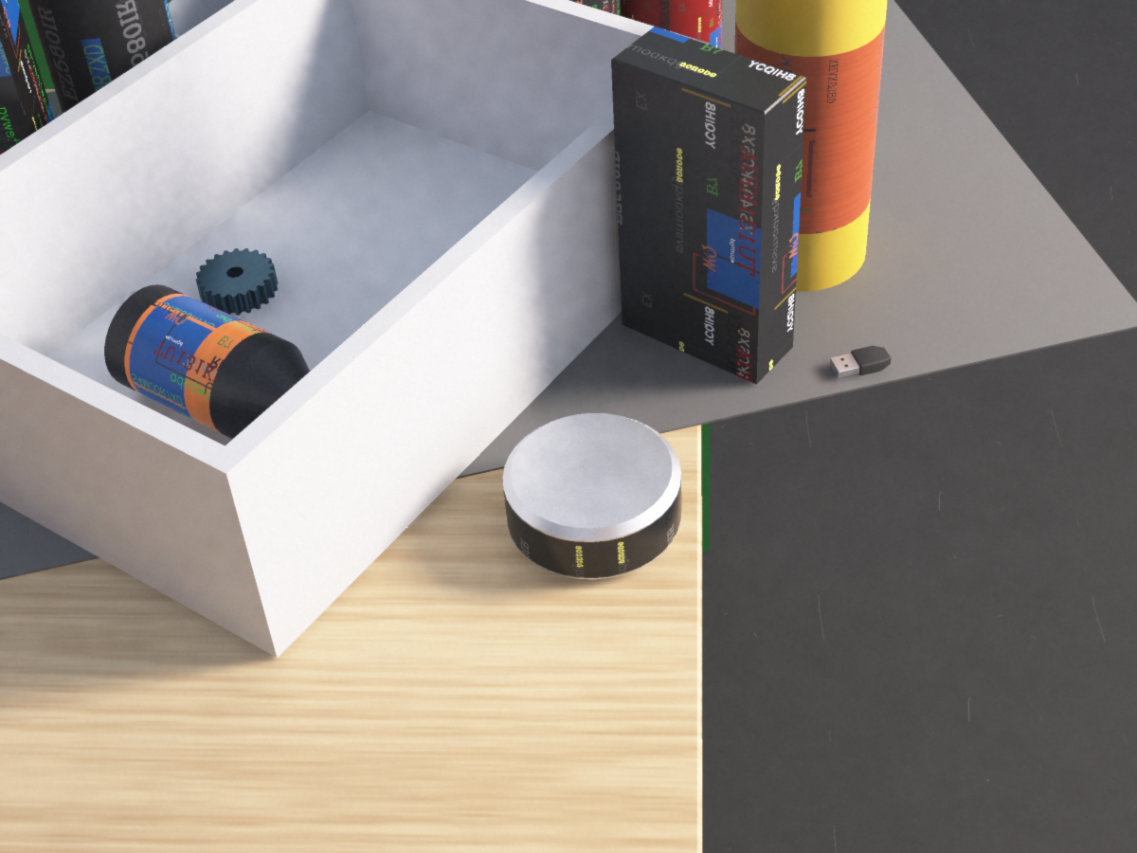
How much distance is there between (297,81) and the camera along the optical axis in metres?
1.024

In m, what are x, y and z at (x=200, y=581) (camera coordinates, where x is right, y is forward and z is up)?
(-0.168, 0.774, -0.071)

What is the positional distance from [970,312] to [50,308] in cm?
50.1

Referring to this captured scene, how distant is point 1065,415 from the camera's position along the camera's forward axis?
2029mm

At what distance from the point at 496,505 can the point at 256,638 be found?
5.41 inches

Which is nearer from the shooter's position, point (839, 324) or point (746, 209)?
point (746, 209)

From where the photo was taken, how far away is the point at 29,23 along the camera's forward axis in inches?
58.17

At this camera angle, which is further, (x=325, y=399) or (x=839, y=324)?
(x=839, y=324)

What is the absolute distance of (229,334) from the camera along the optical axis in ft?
2.791

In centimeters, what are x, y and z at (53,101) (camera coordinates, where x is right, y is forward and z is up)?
(-34.2, 112.8, 21.6)

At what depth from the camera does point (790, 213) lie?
0.840 m

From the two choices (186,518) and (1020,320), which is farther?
(1020,320)

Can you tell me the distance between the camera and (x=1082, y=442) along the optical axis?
6.548 ft

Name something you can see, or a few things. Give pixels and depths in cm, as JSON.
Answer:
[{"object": "can", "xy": [592, 496], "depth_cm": 79.2}, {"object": "box", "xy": [708, 199], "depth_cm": 83.0}]

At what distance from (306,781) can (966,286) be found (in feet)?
1.497

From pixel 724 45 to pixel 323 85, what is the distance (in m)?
0.273

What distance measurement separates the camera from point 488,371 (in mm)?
841

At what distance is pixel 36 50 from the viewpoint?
1.497 meters
